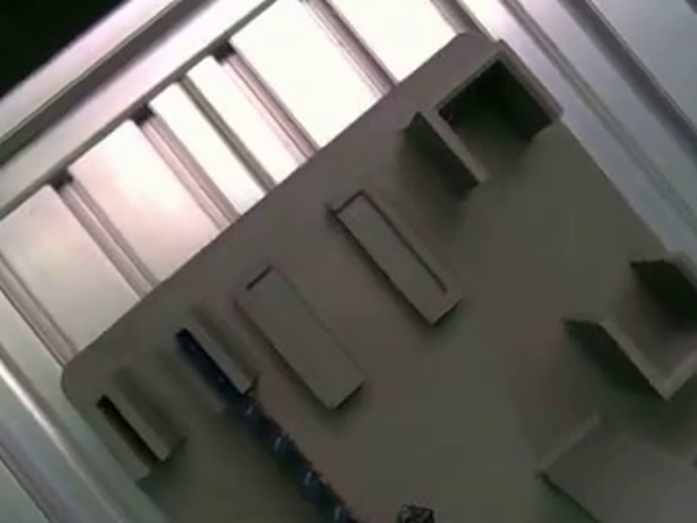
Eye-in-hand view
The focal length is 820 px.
How far apart, point to point, are the surface at [137, 189] and the surface at [195, 96]? (Unit: cm) Roughly 4.2 centimetres
From this vantage point, how far off is the surface at [245, 459]? (Unit: cm) Roughly 30.5 centimetres
Let me know the depth of the surface at [249, 100]. (Unit: cm) Roughly 31.3 centimetres
Depth estimate for the surface at [137, 189], please. (Unit: cm) Roughly 31.0 centimetres
How far does the surface at [435, 286] lie from the point of view of this shot? (Unit: cm) Roughly 29.8 centimetres
Give me the depth of the surface at [195, 96]. (Unit: cm) Roughly 31.2 centimetres
